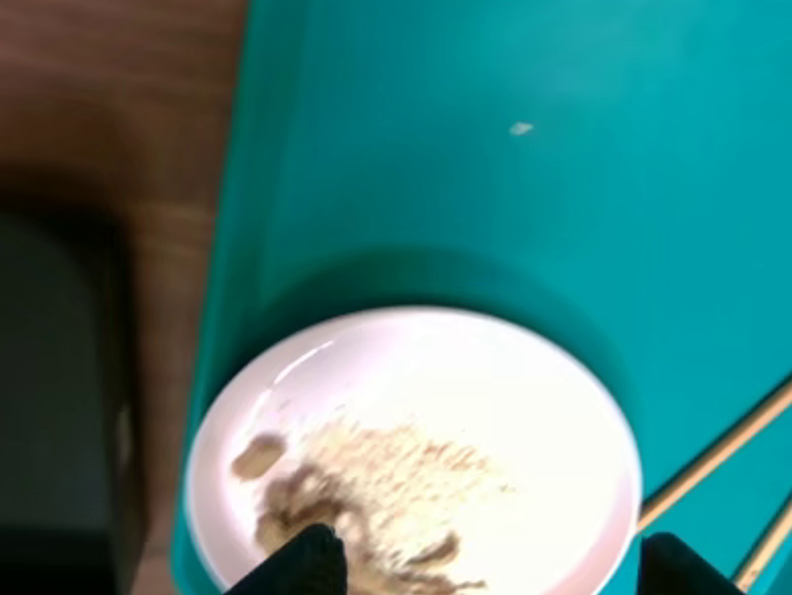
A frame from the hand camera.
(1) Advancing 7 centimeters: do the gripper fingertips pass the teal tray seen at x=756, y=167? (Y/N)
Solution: N
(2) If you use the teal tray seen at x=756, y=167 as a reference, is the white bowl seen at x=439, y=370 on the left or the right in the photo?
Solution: left
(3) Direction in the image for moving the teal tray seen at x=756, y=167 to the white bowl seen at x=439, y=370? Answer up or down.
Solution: down
